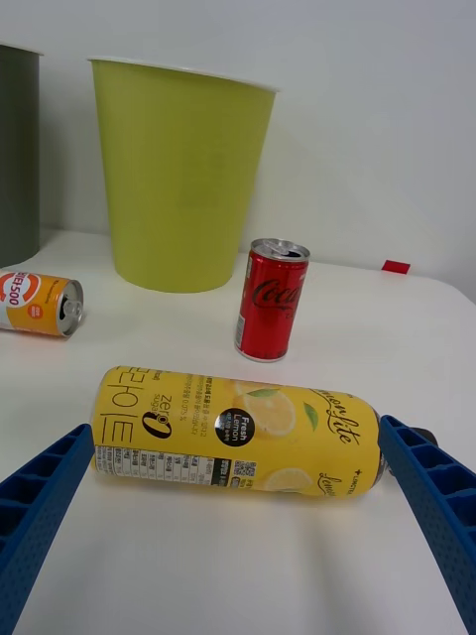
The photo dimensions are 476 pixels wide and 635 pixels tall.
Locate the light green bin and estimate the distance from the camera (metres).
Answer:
(178, 174), 0.387 metres

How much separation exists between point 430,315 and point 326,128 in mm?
292

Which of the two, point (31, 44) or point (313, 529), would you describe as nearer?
point (313, 529)

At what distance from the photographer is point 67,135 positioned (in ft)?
1.756

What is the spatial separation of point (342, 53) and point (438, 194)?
24.7 cm

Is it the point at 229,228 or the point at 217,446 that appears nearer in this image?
the point at 217,446

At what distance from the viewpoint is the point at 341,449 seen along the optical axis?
0.698ft

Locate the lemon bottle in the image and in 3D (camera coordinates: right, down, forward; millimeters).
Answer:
(239, 434), at (1, 63, 210)

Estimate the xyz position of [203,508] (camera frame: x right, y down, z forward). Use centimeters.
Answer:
(-1.9, 11.2, 22.7)

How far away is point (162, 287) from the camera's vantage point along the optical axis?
18.05 inches

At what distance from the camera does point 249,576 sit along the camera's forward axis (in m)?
0.198

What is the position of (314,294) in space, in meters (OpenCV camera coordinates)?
(0.103, -0.032, 0.516)

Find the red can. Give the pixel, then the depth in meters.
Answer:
[271,299], 0.328 meters

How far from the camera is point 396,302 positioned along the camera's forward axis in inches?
21.06

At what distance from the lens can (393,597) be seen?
19.8 cm

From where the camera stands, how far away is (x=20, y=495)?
102mm

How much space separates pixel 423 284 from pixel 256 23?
43.3 centimetres

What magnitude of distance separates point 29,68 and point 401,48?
17.48 inches

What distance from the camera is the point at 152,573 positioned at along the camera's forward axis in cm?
19.2
